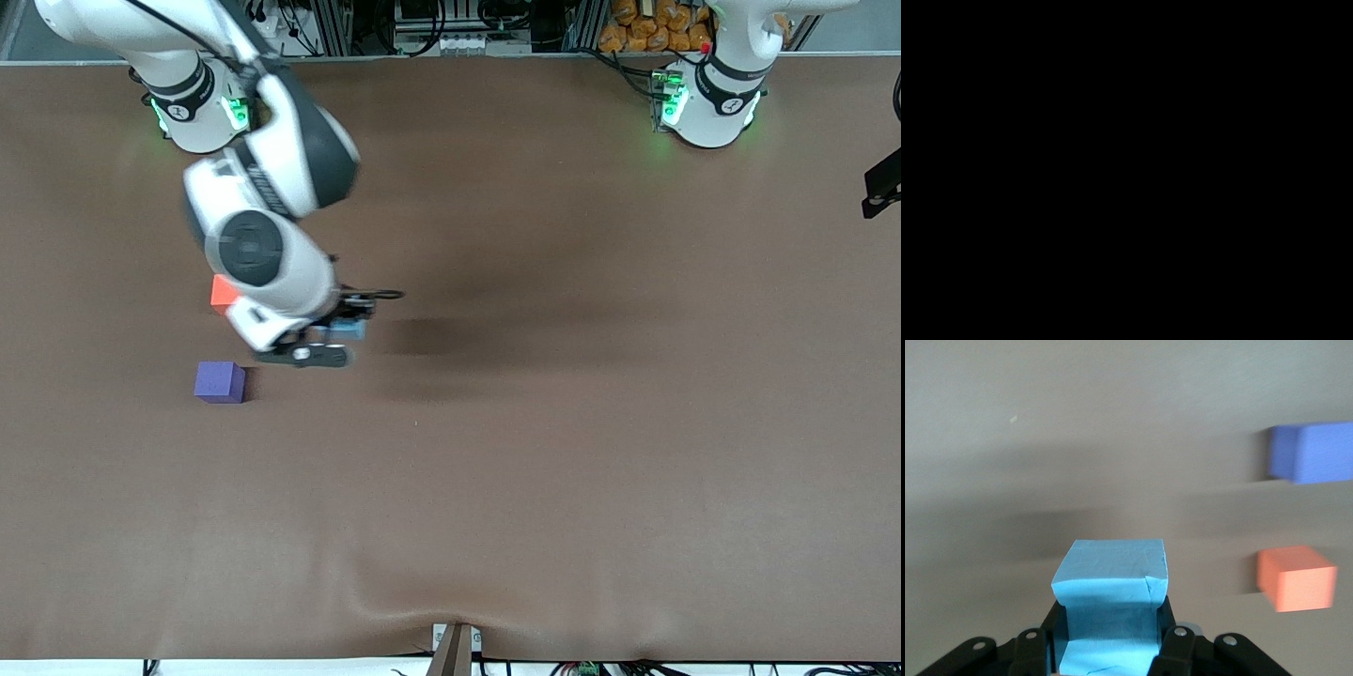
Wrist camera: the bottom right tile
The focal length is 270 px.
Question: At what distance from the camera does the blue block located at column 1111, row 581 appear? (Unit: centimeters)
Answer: Measured from the camera, the blue block located at column 1111, row 581 is 13.0 cm away.

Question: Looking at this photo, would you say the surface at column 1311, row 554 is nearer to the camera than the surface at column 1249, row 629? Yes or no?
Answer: Yes

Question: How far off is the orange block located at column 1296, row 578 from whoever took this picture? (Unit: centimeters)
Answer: Measured from the camera, the orange block located at column 1296, row 578 is 32.6 cm away.

